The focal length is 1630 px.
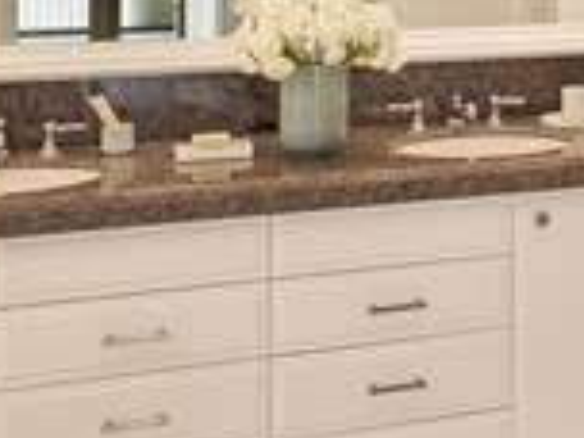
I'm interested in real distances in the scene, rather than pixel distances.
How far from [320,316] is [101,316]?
38 centimetres

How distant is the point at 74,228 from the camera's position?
9.18 ft

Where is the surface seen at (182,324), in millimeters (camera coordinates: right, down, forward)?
(-181, 180, 2884)

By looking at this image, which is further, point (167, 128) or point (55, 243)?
point (167, 128)

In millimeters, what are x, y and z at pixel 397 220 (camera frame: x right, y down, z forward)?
(190, 4, 2965)

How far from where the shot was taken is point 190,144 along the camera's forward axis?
3.22 metres

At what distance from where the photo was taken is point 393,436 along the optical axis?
9.94ft

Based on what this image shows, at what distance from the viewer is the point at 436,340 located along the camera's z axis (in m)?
3.02

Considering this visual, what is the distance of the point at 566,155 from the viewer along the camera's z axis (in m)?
3.06

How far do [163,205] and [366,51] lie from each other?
1.79 ft

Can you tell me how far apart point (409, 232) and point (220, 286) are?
351 millimetres

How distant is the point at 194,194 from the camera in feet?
9.31

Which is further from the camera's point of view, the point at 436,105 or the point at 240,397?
the point at 436,105

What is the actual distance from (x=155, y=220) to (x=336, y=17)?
567mm

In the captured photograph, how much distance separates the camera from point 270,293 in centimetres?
292

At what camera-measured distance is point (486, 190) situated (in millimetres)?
2960

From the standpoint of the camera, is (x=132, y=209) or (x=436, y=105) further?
(x=436, y=105)

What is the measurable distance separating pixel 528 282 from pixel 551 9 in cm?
81

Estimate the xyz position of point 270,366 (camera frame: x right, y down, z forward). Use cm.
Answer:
(-3, 26, 294)

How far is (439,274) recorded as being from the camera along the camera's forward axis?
2999 mm

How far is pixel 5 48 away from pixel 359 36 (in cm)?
72
